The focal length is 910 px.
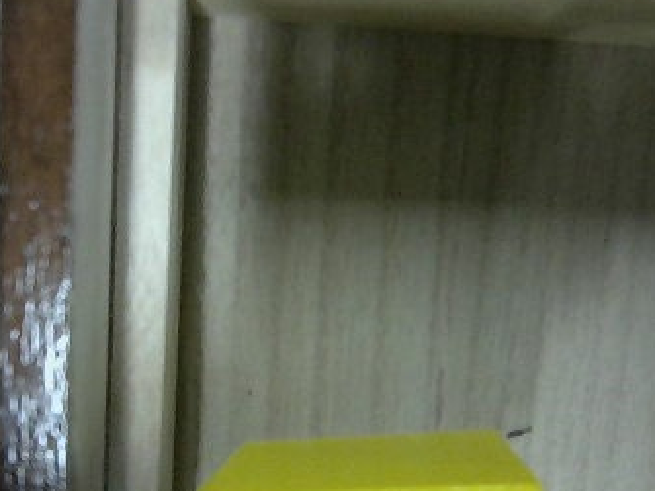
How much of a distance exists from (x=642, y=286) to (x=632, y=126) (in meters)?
0.034

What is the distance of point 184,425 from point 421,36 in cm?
9.4

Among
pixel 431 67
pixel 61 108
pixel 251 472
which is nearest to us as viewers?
pixel 61 108

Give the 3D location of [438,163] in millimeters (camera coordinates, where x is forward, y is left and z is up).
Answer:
(189, -23, 17)

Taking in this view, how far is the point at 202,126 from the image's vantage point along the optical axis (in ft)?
0.590

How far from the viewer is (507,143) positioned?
0.625 ft

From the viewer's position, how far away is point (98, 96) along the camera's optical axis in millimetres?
128

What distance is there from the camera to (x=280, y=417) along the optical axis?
19.1 centimetres

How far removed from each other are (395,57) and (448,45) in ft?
0.036

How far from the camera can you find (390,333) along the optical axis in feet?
0.631

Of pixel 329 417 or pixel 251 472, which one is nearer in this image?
pixel 251 472

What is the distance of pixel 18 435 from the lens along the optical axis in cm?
12.0

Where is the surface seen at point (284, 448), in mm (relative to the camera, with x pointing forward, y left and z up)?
(158, 8, -36)

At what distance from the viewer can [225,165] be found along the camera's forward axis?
0.599 feet

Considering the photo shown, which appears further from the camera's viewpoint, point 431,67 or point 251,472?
point 431,67

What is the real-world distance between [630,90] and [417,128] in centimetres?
4.5

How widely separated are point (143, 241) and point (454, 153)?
0.073 meters

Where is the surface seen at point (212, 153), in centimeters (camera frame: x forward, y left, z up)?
(18.1, 2.3, 1.8)

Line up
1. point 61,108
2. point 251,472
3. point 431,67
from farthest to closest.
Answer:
point 431,67 > point 251,472 > point 61,108

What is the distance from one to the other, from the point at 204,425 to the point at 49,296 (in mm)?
78

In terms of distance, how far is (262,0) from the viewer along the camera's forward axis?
0.160 m

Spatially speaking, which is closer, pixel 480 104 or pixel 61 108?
pixel 61 108

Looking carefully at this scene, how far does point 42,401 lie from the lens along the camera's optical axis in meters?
0.120
